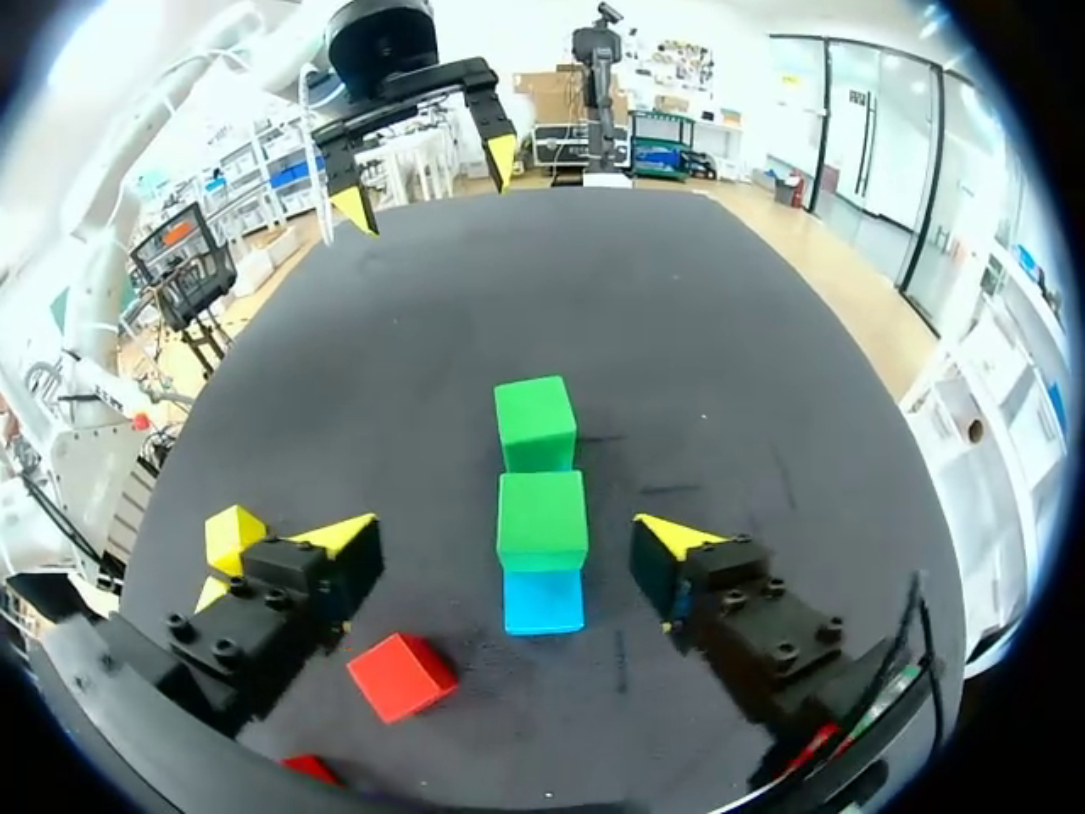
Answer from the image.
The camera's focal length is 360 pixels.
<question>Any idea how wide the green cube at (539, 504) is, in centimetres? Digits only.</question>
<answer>2.8</answer>
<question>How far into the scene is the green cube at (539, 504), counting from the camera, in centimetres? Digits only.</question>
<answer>11.7</answer>
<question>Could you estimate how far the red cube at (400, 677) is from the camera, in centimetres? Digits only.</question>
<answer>9.9</answer>
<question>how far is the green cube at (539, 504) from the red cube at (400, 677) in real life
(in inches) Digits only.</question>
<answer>3.5</answer>
